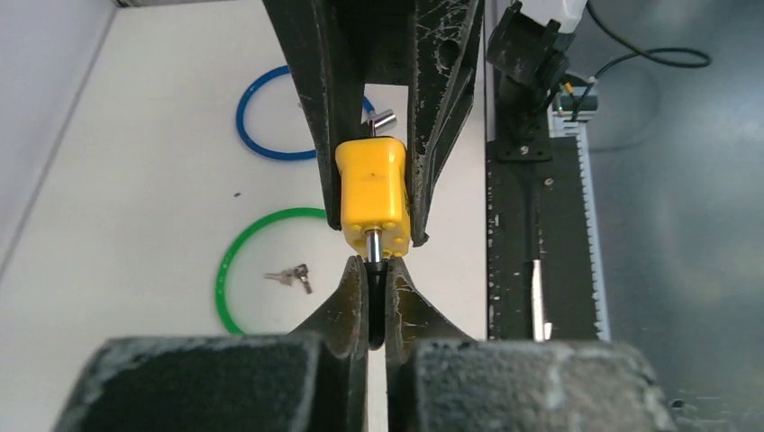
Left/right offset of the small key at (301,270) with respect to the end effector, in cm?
left 10.6
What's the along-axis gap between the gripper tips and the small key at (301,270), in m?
0.187
